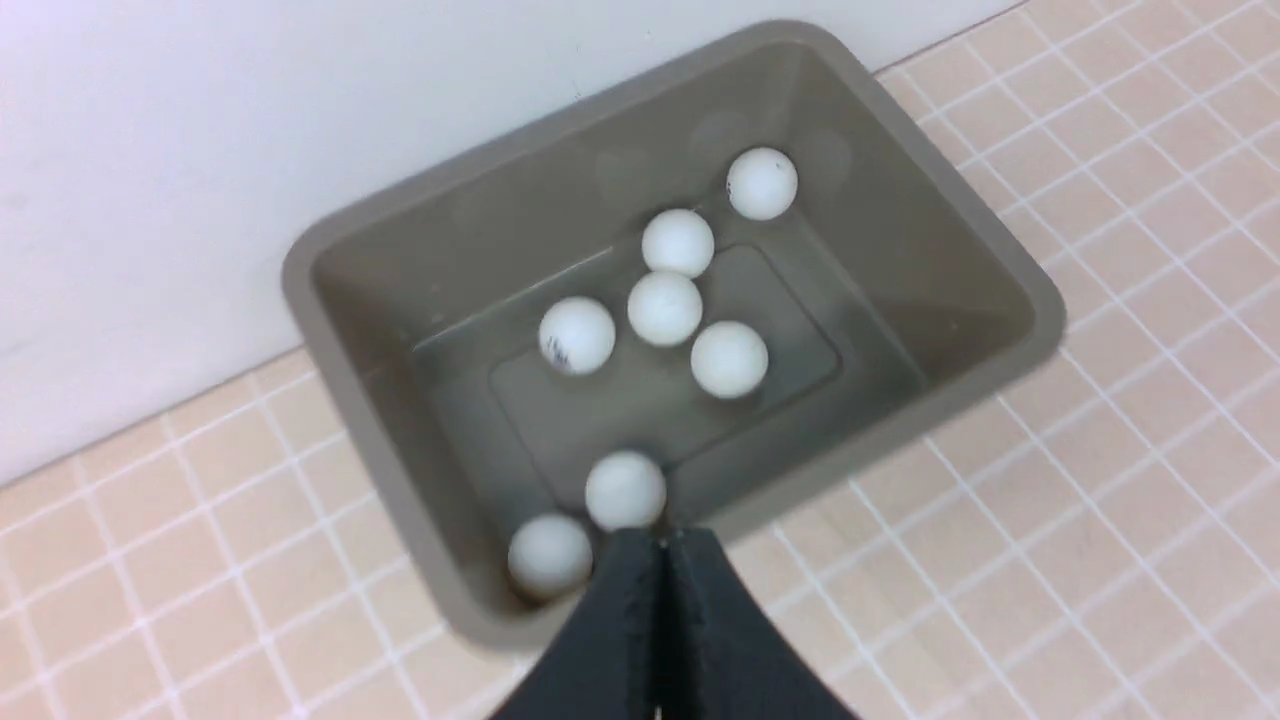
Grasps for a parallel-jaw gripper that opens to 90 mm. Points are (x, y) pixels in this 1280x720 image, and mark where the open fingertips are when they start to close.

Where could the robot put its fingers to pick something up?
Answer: [[717, 444], [735, 304]]

